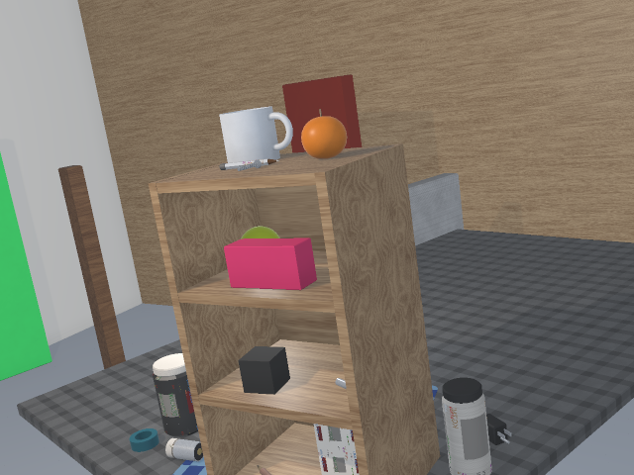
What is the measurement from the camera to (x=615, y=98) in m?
2.85

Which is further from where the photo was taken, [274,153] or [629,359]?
[629,359]

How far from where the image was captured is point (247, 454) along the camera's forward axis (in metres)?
1.13

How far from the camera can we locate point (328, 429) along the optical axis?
3.355ft

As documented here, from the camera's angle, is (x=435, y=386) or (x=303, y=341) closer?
(x=303, y=341)

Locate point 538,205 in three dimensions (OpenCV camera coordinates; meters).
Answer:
(1.010, -0.147, 3.142)

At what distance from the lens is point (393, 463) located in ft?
3.15

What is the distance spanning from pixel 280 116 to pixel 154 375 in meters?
0.58

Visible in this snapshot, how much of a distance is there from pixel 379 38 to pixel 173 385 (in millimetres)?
2495

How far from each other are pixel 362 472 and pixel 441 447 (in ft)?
0.87

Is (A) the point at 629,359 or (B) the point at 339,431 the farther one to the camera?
(A) the point at 629,359

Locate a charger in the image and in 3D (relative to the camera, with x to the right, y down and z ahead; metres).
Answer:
(497,430), at (0.289, 0.310, 1.102)

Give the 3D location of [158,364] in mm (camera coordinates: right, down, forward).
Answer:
(-298, 238, 1290)

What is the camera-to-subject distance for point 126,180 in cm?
463.1

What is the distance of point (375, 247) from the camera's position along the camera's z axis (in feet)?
3.01

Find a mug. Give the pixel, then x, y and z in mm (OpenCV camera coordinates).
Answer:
[254,135], at (-92, -150, 1007)

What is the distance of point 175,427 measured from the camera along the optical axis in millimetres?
1283

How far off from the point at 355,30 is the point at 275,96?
60.9 cm

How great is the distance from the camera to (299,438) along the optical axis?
118.9cm
